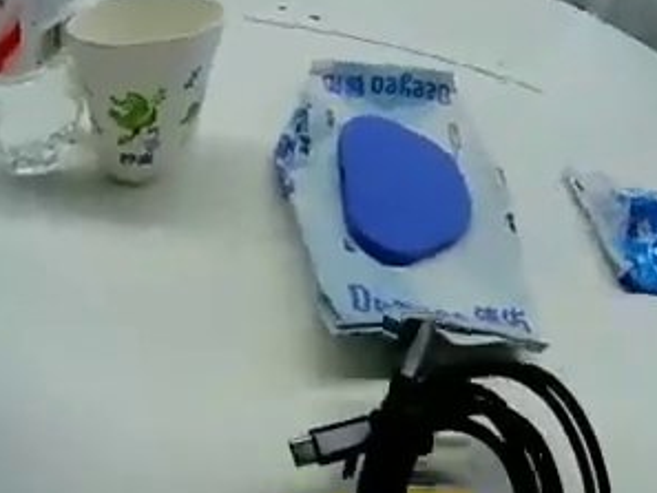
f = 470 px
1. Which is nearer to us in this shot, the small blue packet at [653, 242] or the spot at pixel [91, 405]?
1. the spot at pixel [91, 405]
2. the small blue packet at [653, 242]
1.
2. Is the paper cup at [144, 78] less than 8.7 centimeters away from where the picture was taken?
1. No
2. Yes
1.
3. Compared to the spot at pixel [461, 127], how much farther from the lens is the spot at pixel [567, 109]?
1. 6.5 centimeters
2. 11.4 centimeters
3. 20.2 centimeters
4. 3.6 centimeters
2.
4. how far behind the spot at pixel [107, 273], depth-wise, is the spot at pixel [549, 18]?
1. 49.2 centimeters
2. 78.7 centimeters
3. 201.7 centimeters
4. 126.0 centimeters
1.
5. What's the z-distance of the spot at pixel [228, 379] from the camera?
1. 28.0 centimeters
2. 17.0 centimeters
2.
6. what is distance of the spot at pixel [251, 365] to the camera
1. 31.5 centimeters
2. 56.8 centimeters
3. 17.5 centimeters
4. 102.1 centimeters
3.
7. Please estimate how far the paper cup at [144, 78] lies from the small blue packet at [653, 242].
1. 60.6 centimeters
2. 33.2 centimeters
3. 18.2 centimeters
2.
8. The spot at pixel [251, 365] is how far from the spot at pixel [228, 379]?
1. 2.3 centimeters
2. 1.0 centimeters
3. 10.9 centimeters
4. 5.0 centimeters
2.
